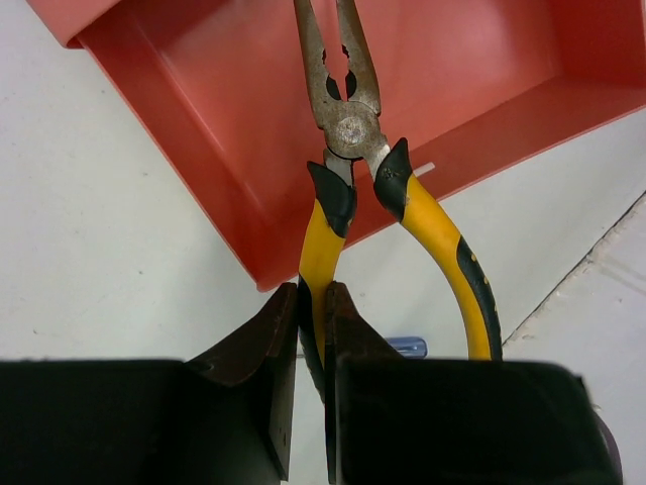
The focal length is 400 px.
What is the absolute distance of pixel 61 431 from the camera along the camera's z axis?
3.0cm

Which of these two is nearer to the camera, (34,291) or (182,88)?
(182,88)

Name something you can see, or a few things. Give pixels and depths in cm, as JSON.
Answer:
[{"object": "pliers", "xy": [347, 131], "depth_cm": 12.9}, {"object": "table", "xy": [91, 231], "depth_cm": 31.4}, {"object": "open drawer", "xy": [202, 121], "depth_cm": 21.6}]

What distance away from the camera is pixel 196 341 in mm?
363

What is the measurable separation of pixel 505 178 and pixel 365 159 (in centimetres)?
21.6

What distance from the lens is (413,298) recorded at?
1.145ft

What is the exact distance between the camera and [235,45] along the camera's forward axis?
20.0 centimetres

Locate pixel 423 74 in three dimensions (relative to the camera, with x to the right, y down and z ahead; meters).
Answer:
(0.052, -0.092, 0.208)

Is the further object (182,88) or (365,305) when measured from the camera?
(365,305)

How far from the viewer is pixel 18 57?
0.260 m

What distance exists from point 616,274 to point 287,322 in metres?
0.350

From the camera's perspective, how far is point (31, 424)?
0.101 feet

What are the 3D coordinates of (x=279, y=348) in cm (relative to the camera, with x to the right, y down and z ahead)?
(-1.0, 2.2, 8.7)

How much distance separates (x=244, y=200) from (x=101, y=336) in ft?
0.761

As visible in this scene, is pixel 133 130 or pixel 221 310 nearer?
pixel 133 130

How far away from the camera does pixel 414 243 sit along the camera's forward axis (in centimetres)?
32.5

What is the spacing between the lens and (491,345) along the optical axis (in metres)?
0.139

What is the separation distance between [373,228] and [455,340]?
228mm
